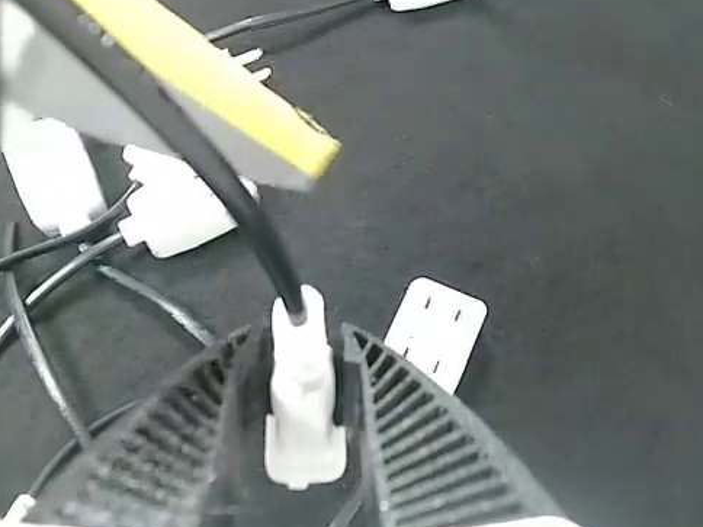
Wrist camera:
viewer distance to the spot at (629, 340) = 10.1 inches.
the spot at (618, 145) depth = 11.7 inches.
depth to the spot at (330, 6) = 13.2 inches.
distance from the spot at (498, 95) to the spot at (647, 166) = 2.9 inches.
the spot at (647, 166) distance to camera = 11.5 inches.
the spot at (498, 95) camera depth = 12.2 inches.
